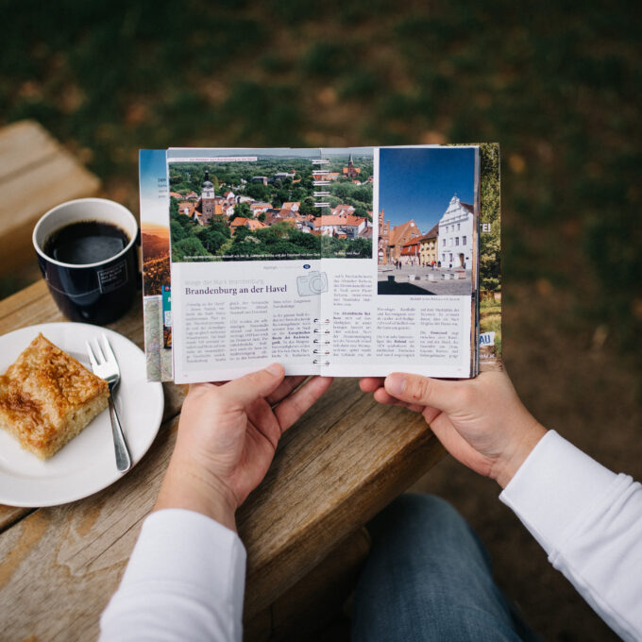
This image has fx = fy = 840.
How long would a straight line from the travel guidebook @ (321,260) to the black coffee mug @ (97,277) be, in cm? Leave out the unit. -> 19.7
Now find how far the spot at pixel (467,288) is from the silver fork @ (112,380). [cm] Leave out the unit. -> 31.3
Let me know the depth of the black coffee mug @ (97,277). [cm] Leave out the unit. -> 72.6
